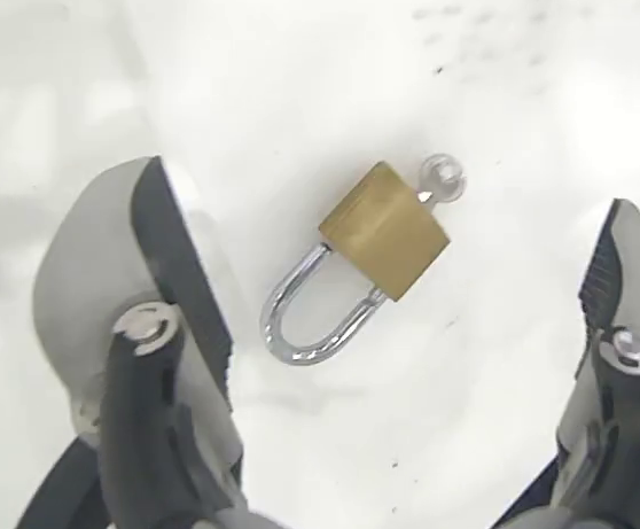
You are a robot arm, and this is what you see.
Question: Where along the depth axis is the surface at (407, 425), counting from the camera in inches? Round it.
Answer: approximately 11 in

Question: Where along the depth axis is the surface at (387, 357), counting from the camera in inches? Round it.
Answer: approximately 10 in

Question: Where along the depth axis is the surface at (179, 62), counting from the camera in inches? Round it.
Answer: approximately 6 in

